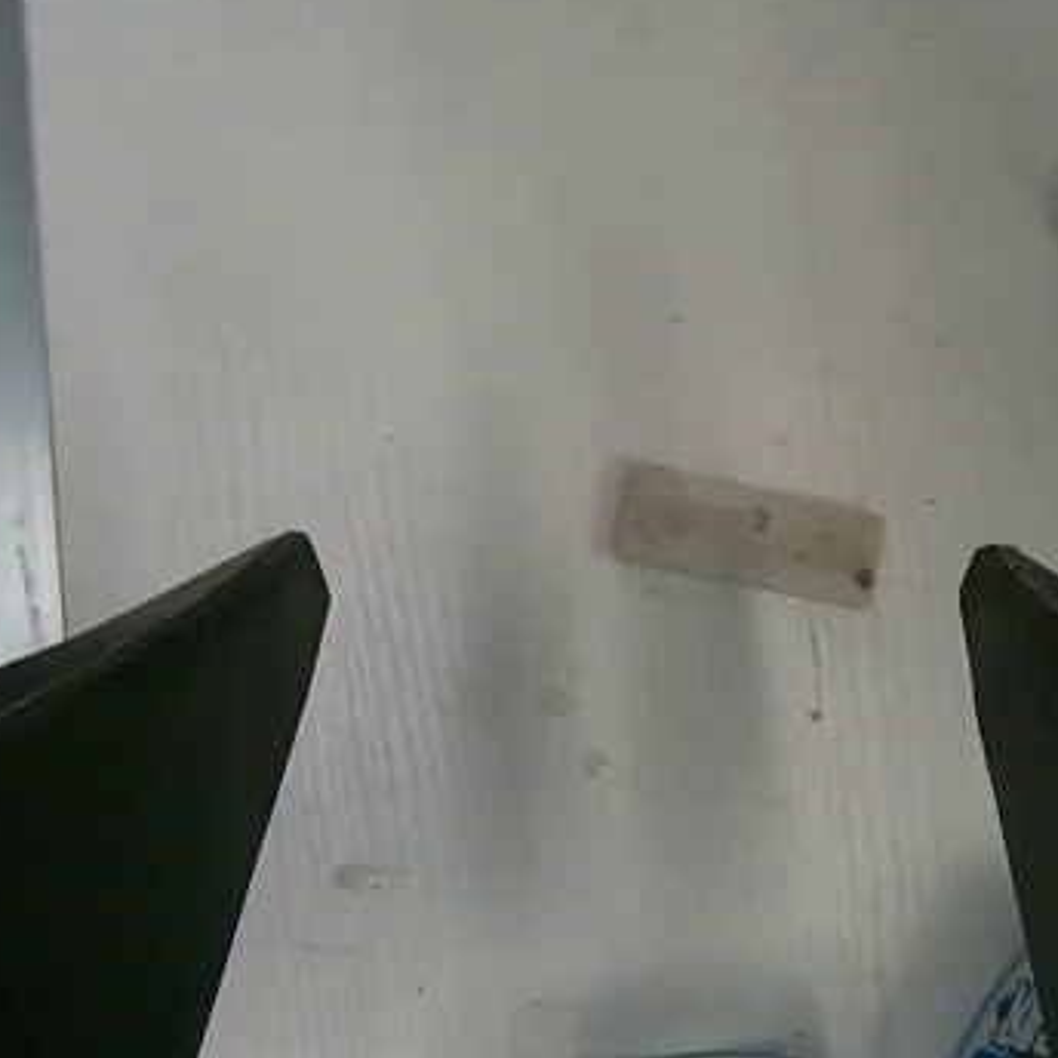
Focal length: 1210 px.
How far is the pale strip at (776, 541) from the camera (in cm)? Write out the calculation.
Real size ~ 5.9 cm
Edge pixels: (613, 507), (881, 563)
Apparent size = sqrt((881 - 613)**2 + (563 - 507)**2) = 274 px
Distance from the camera = focal length * real size / apparent size = 1210 * 5.9 / 274 = 26.1 cm
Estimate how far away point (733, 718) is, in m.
0.255
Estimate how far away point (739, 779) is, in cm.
25.4
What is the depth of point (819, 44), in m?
0.269
